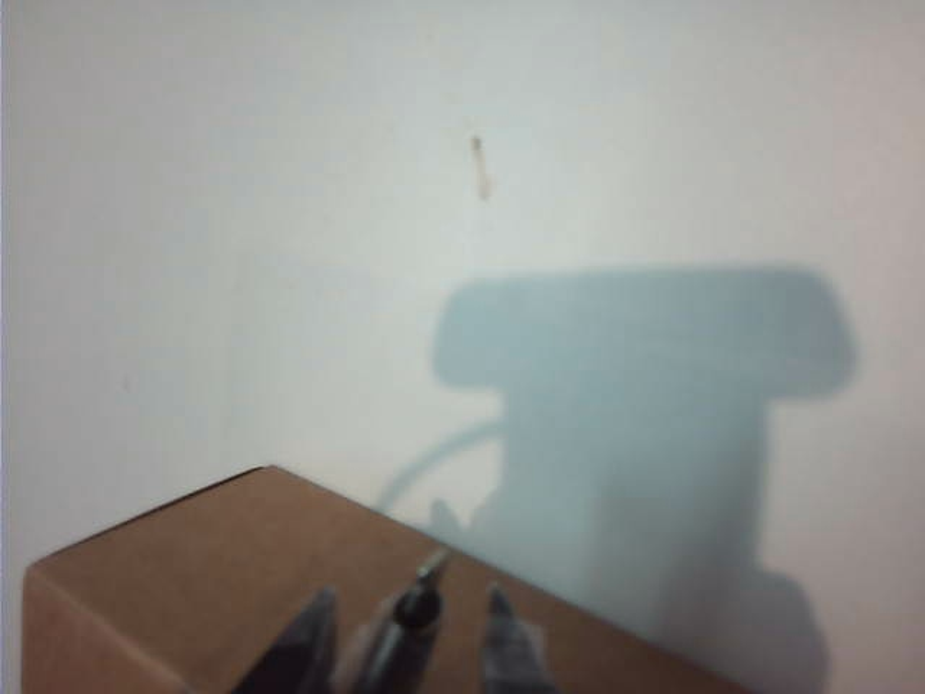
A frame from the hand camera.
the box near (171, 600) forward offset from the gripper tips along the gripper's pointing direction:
2 centimeters
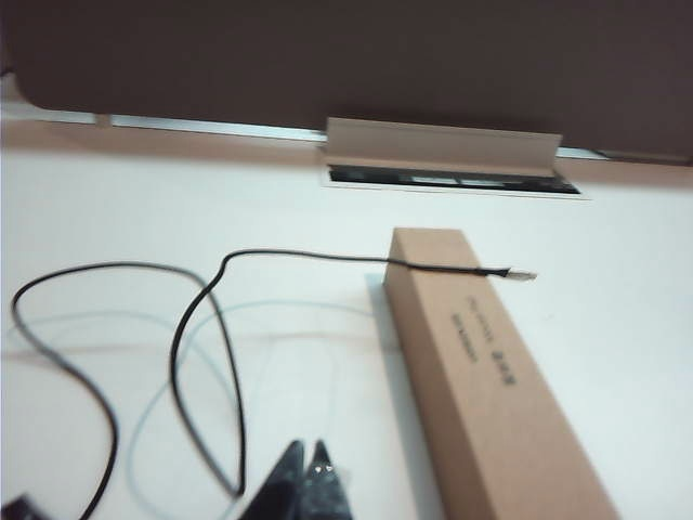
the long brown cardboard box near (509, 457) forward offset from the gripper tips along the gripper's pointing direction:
12 centimeters
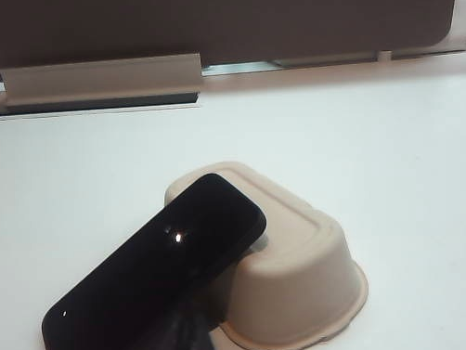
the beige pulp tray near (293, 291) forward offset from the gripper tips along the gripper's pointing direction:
12 centimeters
